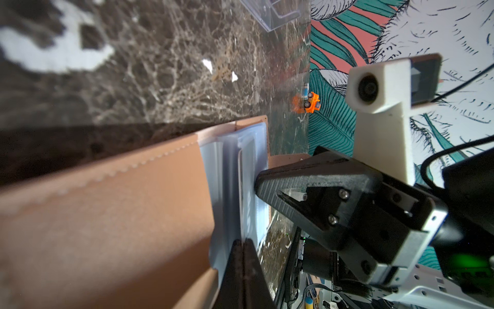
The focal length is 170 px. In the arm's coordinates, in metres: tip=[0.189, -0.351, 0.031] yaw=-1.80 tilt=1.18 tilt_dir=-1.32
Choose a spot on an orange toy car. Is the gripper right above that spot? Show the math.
Orange toy car: at (312, 104)
Spot straight below the gripper: (223, 242)
Gap right in the picture ≈ 0.373 m
Gap up in the picture ≈ 0.143 m
Picture right, in the arm's axes = (cos(yaw), sin(yaw)) = (cos(-1.80), sin(-1.80)) = (-0.227, -0.974)
Picture up, in the arm's axes = (-sin(yaw), cos(yaw)) = (0.974, -0.227)
Move = gap right · picture right + gap up · picture up = 0.373 · (-0.227, -0.974) + 0.143 · (0.974, -0.227) = (0.055, -0.396) m
Goal = tip + move = (0.189, -0.351) + (0.055, -0.396) = (0.244, -0.747) m
Distance to move = √(0.055² + (-0.396)²) = 0.400 m
Lined up (within 0.02 m)? 0.400 ≥ 0.02, so no
